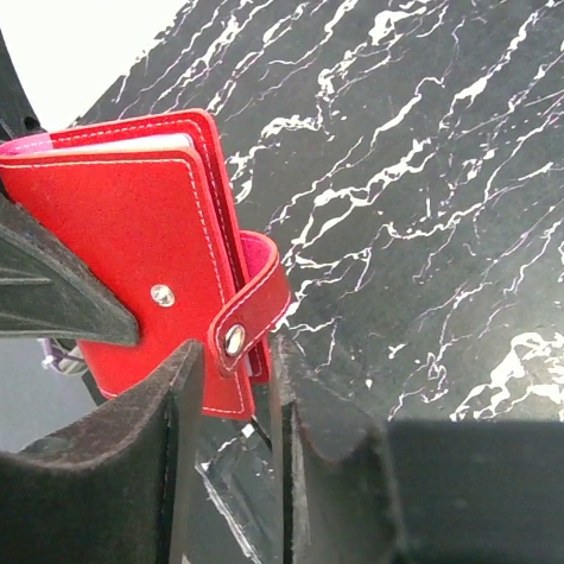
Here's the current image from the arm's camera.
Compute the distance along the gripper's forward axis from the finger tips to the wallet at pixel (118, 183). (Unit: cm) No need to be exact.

4 centimetres.

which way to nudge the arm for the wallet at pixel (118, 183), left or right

Going by the photo, left.

